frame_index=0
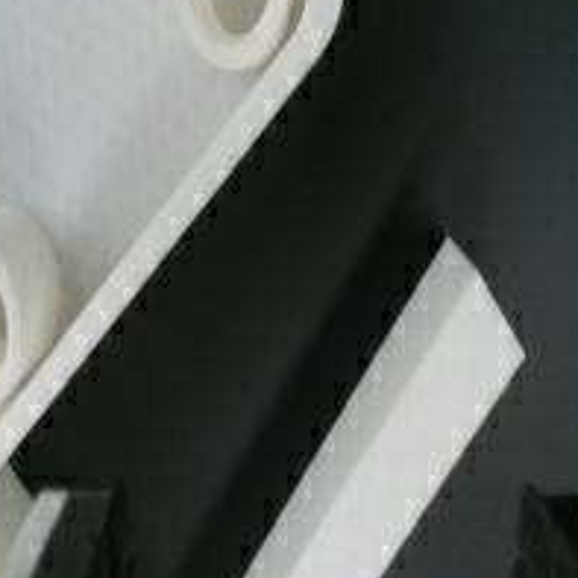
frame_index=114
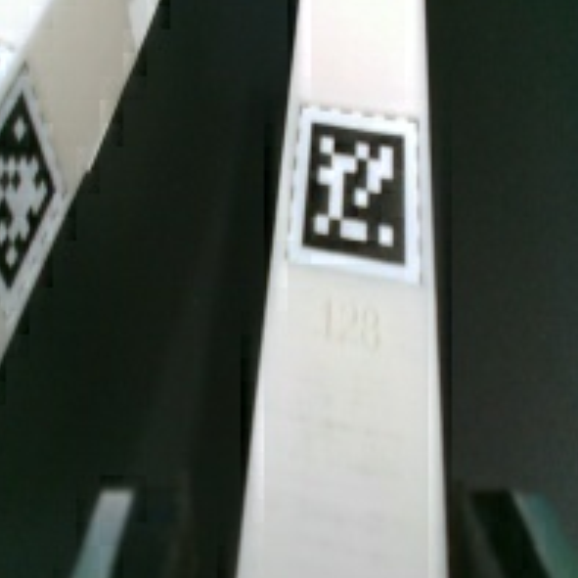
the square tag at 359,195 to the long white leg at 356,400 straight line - 2.7 cm
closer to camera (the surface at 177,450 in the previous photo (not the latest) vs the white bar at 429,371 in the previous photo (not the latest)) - the white bar at 429,371 in the previous photo (not the latest)
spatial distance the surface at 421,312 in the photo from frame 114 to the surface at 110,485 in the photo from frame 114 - 7.1 cm
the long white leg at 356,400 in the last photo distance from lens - 7.8 cm
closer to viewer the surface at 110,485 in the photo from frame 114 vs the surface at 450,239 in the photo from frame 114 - the surface at 110,485 in the photo from frame 114
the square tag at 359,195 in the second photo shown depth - 9.4 cm
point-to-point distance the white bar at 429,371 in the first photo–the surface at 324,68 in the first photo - 6.5 cm
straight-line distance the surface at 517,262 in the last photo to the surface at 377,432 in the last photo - 7.2 cm
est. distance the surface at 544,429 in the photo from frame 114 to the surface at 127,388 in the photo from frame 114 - 10.0 cm
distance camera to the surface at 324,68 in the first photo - 15.4 cm
